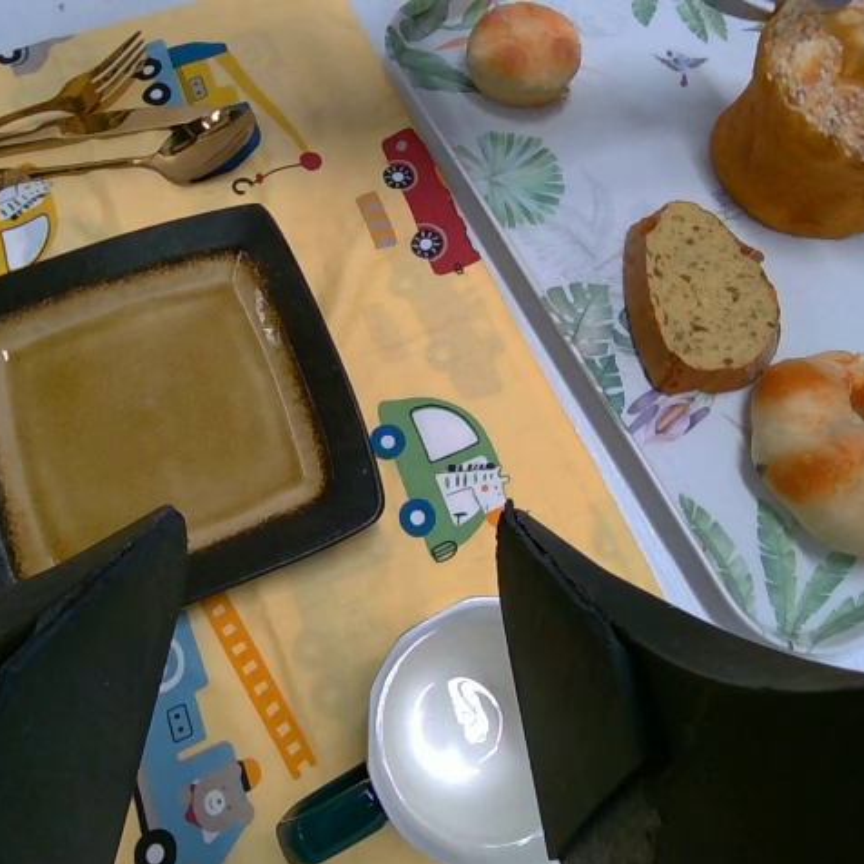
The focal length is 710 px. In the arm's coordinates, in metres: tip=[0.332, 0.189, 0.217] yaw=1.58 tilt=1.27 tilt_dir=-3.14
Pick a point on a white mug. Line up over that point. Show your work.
White mug: at (489, 736)
Going straight down, the gripper lands at: (341, 640)
Offset right in the image ≈ 0.067 m
Offset up in the image ≈ -0.041 m
Image right, in the arm's axes = (cos(yaw), sin(yaw)) = (cos(1.58), sin(1.58)) = (-0.009, 1.000)
Image up, in the arm's axes = (-sin(yaw), cos(yaw)) = (-1.000, -0.009)
Move = offset right · image right + offset up · image up = 0.067 · (-0.009, 1.000) + (-0.041) · (-1.000, -0.009) = (0.040, 0.067) m
New position = tip + move = (0.332, 0.189) + (0.040, 0.067) = (0.372, 0.256) m
Distance to move = √(0.040² + 0.067²) = 0.078 m
Lined up already (within 0.02 m)? 0.078 ≥ 0.02, so no
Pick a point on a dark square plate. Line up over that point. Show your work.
Dark square plate: at (135, 400)
Going straight down, the gripper lands at: (341, 640)
Offset right in the image ≈ -0.110 m
Offset up in the image ≈ 0.118 m
Image right, in the arm's axes = (cos(yaw), sin(yaw)) = (cos(1.58), sin(1.58)) = (-0.009, 1.000)
Image up, in the arm's axes = (-sin(yaw), cos(yaw)) = (-1.000, -0.009)
Move = offset right · image right + offset up · image up = -0.110 · (-0.009, 1.000) + 0.118 · (-1.000, -0.009) = (-0.117, -0.111) m
New position = tip + move = (0.332, 0.189) + (-0.117, -0.111) = (0.215, 0.078) m
Distance to move = √((-0.117)² + (-0.111)²) = 0.161 m
Lined up already (within 0.02 m)? 0.161 ≥ 0.02, so no
